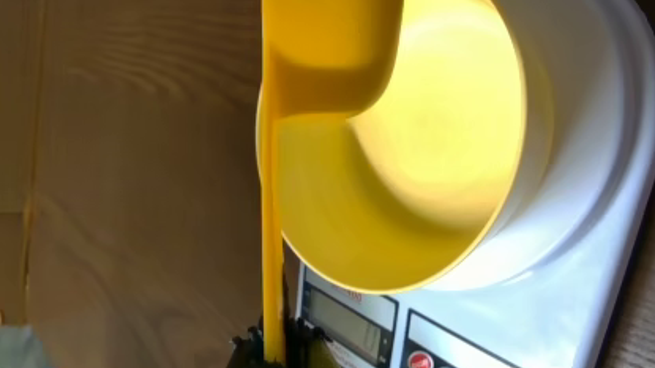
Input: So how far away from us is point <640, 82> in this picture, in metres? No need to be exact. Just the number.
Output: 0.18
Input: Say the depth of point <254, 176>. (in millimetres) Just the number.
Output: 366
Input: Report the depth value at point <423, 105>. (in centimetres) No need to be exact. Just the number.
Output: 21
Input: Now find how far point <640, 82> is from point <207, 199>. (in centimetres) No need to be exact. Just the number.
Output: 31
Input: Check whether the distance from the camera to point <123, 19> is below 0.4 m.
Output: no
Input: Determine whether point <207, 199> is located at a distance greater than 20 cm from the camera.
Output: yes
